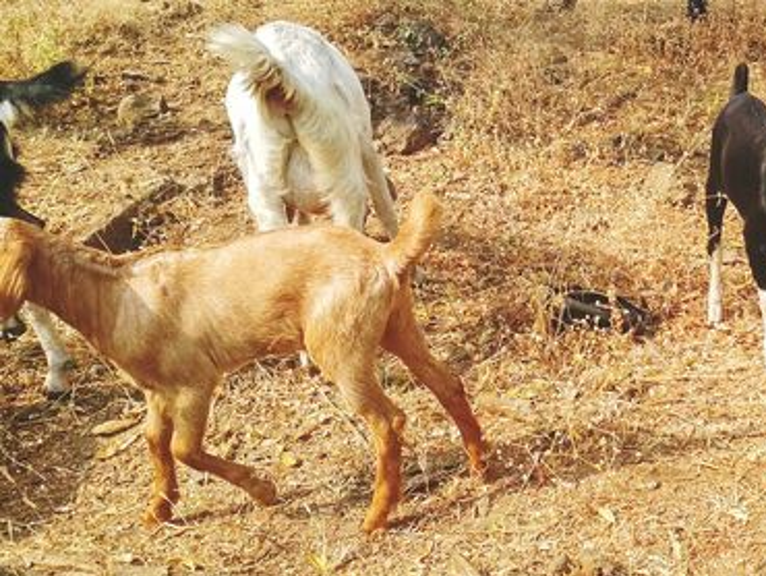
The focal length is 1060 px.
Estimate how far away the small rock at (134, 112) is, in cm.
810.2
